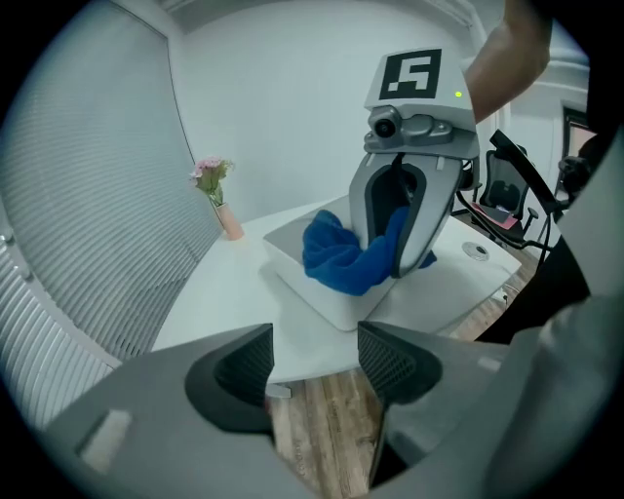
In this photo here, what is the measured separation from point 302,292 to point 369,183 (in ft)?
0.564

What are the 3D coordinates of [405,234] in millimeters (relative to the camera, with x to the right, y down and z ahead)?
(71, -12, 102)

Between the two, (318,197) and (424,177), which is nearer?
(424,177)

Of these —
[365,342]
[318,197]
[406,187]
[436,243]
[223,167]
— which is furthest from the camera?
[318,197]

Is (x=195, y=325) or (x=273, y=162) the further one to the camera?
(x=273, y=162)

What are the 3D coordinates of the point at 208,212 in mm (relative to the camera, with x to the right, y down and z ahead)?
(-760, -271, 926)

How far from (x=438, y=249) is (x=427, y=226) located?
25.0 cm

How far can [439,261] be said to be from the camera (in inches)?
9.31

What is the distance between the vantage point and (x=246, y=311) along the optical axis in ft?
0.778

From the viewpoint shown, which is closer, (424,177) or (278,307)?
(424,177)

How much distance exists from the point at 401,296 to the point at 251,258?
0.347 meters

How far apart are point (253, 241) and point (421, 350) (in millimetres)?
475

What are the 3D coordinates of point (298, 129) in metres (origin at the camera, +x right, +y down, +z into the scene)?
(-0.095, -0.849, 0.857)

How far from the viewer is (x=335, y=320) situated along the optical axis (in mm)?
176

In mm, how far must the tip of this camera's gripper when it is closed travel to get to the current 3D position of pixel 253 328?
60

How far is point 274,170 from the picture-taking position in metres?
0.985

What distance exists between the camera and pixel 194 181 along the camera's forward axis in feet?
1.263

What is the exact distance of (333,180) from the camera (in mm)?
1094

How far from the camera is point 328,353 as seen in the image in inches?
6.45

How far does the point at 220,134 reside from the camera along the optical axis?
781mm

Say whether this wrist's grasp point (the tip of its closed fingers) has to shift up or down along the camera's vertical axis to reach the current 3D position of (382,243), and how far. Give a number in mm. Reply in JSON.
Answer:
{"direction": "up", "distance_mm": 59}

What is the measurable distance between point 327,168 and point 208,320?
115.1 centimetres

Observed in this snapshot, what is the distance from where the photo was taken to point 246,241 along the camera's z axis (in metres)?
0.459

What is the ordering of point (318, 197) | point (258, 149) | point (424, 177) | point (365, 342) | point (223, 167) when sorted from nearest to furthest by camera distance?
point (365, 342), point (424, 177), point (223, 167), point (258, 149), point (318, 197)

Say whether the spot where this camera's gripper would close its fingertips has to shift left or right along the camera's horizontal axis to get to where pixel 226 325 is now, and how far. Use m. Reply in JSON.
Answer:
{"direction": "left", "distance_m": 0.156}

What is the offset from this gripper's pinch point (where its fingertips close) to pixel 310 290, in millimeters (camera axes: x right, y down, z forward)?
(-10, 1, 80)

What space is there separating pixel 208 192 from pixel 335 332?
1.794 ft
